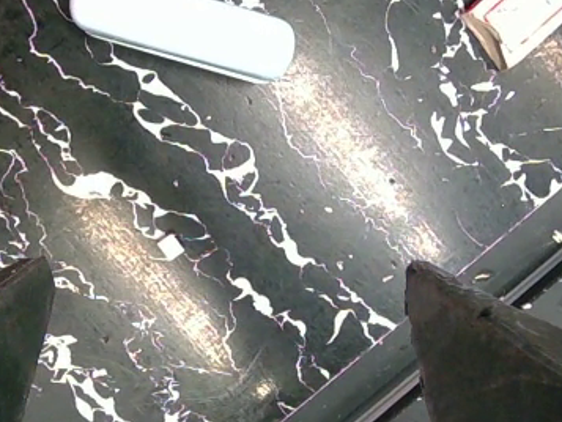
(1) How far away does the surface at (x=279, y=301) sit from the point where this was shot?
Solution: about 35.1 cm
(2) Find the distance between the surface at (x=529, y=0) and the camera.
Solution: about 33.4 cm
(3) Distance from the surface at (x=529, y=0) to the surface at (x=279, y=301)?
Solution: about 21.2 cm
